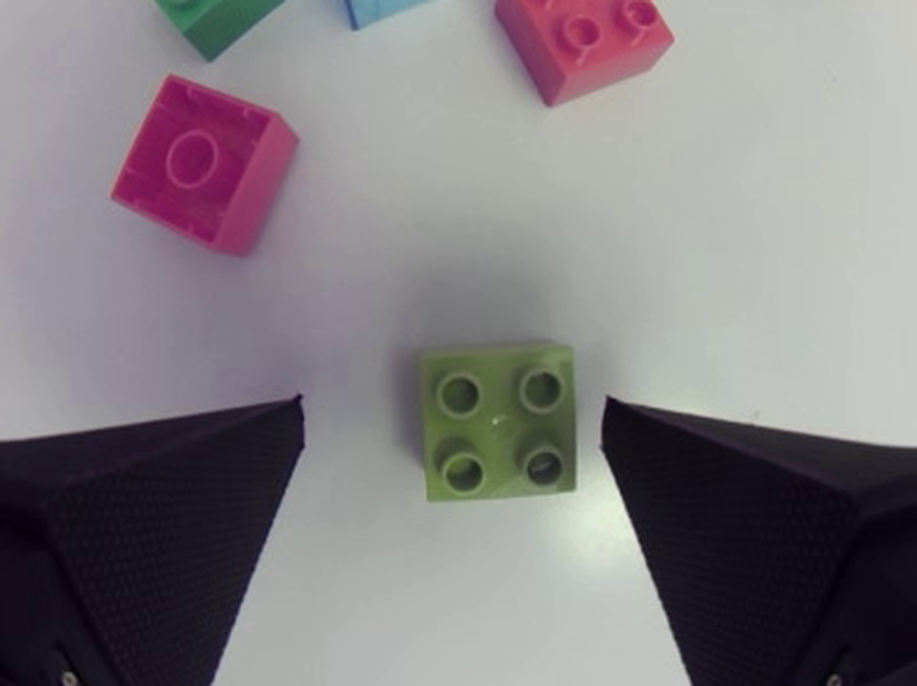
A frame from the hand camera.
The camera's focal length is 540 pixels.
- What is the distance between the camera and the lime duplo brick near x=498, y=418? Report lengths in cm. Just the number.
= 10.6
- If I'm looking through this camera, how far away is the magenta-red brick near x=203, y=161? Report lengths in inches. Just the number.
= 4.2
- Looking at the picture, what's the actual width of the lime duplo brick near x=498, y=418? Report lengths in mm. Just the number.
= 31
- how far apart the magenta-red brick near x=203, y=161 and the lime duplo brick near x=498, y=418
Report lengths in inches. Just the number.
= 3.3
